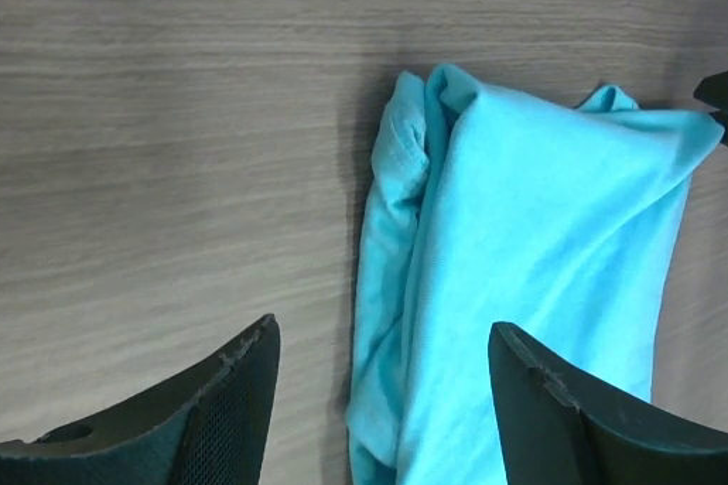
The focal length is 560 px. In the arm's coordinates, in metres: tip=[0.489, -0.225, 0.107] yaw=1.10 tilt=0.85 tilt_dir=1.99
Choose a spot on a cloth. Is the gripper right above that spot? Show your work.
Cloth: pixel (522, 209)
Spot straight below the gripper: (258, 258)
Offset right in the image ≈ 0.111 m
Offset up in the image ≈ 0.014 m
Image right, in the arm's axes = (cos(yaw), sin(yaw)) = (cos(1.10), sin(1.10)) = (0.454, 0.891)
Image up, in the arm's axes = (-sin(yaw), cos(yaw)) = (-0.891, 0.454)
Move = offset right × image right + offset up × image up = 0.111 × (0.454, 0.891) + 0.014 × (-0.891, 0.454) = (0.038, 0.105) m
Goal = tip + move = (0.489, -0.225) + (0.038, 0.105) = (0.527, -0.120) m
Length of the move = √(0.038² + 0.105²) = 0.112 m
Lined up (within 0.02 m)? 0.112 ≥ 0.02, so no
